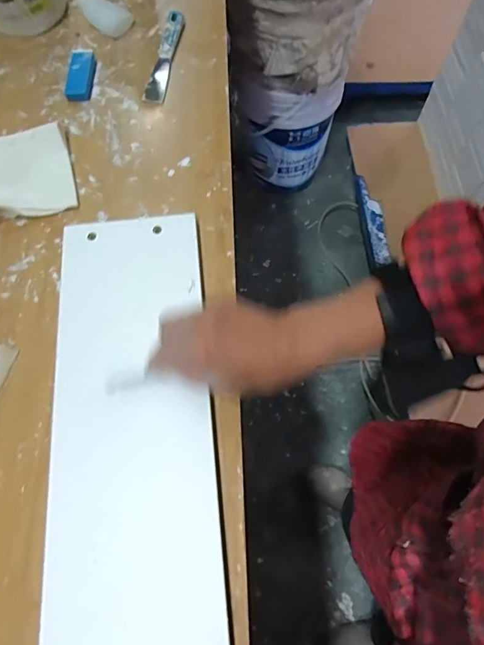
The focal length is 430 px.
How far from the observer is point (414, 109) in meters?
1.50

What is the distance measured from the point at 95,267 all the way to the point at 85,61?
0.28 m

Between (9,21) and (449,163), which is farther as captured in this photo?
(449,163)

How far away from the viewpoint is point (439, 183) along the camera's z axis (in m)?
1.21

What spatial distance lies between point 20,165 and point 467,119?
1.03 meters

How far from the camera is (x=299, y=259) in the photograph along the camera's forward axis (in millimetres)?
1296

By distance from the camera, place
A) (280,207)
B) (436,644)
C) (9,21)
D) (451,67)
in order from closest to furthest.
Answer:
(436,644) < (9,21) < (451,67) < (280,207)

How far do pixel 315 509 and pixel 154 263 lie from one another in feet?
2.82

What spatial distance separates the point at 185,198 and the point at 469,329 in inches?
11.90

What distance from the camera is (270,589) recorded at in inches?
38.04

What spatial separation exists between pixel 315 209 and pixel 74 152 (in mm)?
983

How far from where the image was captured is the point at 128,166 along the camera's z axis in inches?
18.50

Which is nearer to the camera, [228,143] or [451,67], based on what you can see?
[228,143]

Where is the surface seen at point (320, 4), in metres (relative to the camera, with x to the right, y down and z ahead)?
(0.153, -0.618, 0.845)

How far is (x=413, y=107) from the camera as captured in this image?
1491 millimetres

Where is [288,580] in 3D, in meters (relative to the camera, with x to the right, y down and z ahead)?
(0.107, 0.587, 0.983)

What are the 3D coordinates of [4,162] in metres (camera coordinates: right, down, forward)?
(-0.254, -0.172, 0.464)

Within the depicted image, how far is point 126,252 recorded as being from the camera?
1.366 feet

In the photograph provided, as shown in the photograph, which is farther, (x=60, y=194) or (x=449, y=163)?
(x=449, y=163)

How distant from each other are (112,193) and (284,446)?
81.0 centimetres

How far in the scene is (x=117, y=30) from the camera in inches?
21.23

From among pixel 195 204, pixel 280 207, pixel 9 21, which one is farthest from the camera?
pixel 280 207

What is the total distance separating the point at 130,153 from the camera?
0.47 meters
